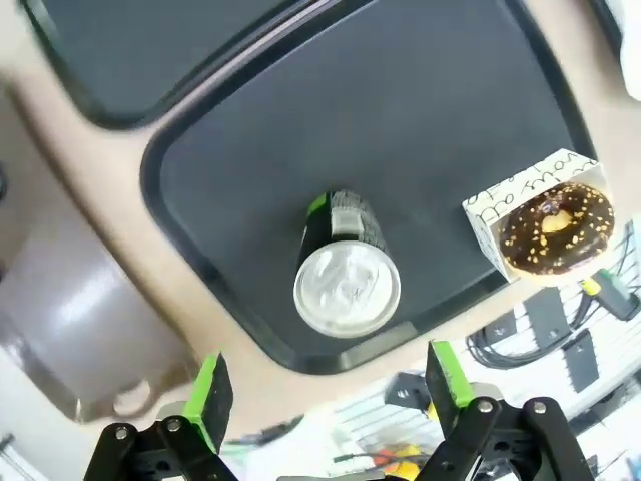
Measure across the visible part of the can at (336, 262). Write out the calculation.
True size ≈ 4.9 cm
Opposite edges: (299, 256), (397, 273)
Size in pixels = √((397 - 299)² + (273 - 256)²) = 99 px
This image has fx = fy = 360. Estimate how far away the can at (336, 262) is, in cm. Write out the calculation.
Depth = focal length · true size / size in pixels = 360 · 4.9 / 99 = 17.8 cm
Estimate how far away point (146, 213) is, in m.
0.284
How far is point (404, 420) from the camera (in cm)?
56.9
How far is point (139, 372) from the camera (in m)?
0.354
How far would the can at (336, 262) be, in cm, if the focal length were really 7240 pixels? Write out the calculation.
Depth = focal length · true size / size in pixels = 7240 · 4.9 / 99 = 358.3 cm
